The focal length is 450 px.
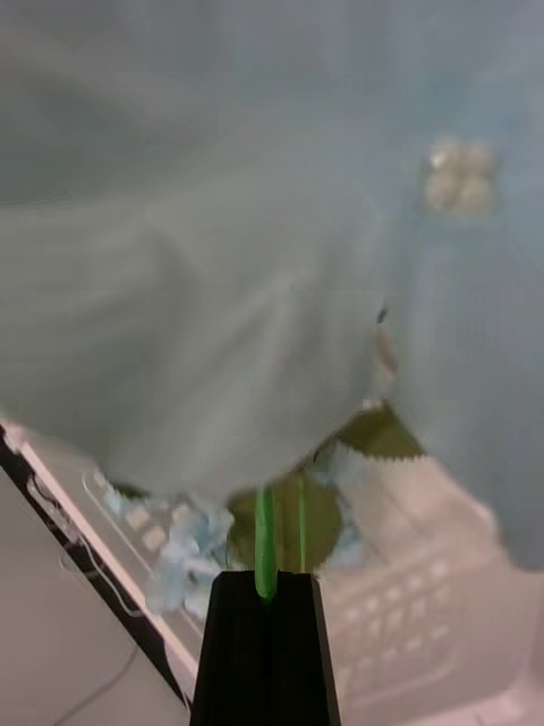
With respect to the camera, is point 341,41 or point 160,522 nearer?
point 341,41

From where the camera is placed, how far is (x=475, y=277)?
30.6 centimetres

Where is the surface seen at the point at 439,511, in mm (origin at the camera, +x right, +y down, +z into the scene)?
(135, 118, 352)

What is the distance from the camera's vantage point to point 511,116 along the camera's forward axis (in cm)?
27.9

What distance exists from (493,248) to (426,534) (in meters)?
0.227

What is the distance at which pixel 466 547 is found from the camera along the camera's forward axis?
347mm

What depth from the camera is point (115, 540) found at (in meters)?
0.403

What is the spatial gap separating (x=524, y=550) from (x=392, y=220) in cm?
26.1

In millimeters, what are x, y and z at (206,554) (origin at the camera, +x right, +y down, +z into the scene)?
(-56, 170, 394)

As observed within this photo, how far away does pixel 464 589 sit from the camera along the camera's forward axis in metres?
0.351

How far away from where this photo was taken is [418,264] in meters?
0.308

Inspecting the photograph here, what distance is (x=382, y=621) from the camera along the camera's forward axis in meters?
0.389

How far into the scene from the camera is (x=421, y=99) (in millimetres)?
299

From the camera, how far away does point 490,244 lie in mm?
300

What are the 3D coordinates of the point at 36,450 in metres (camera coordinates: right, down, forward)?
(-0.215, 0.081, 0.408)

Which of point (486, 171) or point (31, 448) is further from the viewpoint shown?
point (31, 448)

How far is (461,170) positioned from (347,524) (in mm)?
294

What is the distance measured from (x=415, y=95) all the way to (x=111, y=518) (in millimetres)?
427

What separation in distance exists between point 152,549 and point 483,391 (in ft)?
1.061

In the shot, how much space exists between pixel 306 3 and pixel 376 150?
11.5 centimetres
